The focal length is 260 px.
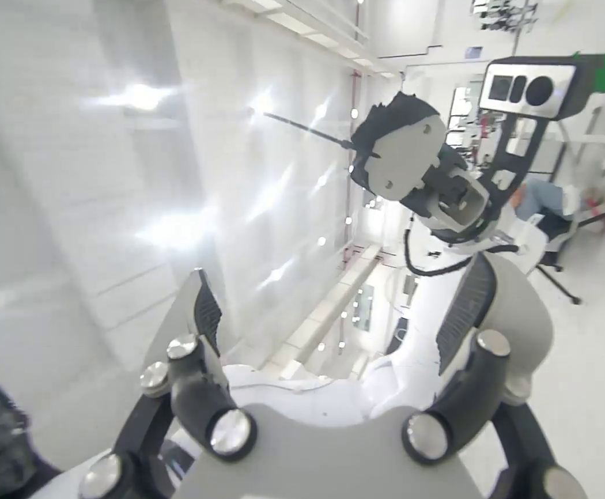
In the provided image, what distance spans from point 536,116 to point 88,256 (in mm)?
5571

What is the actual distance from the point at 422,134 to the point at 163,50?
562.2cm

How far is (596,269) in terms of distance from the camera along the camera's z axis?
151.3 cm

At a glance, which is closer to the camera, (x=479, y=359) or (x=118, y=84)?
(x=479, y=359)

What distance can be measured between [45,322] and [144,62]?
164.40 inches

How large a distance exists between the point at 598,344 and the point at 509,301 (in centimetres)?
214.5

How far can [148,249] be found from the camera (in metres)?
4.94

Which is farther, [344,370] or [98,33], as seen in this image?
[344,370]

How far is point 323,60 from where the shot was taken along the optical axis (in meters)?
6.44

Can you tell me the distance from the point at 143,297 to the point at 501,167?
584.5cm

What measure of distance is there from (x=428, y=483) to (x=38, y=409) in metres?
5.79

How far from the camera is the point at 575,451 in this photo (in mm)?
1110

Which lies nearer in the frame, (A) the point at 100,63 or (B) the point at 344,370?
(A) the point at 100,63

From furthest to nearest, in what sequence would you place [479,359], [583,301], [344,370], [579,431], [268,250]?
[344,370], [268,250], [583,301], [579,431], [479,359]

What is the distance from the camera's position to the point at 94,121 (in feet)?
13.64

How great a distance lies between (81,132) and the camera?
411.0 cm

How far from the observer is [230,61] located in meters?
4.91

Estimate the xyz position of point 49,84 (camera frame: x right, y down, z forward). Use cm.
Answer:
(-324.8, -215.1, 377.8)

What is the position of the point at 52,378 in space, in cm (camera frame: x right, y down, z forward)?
(-358.0, 188.6, 417.8)

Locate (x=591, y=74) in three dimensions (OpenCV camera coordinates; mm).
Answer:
(177, -108, 138)

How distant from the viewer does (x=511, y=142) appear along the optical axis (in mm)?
208

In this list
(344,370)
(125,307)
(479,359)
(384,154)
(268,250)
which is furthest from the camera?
(344,370)

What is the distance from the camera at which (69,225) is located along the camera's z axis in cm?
430.2
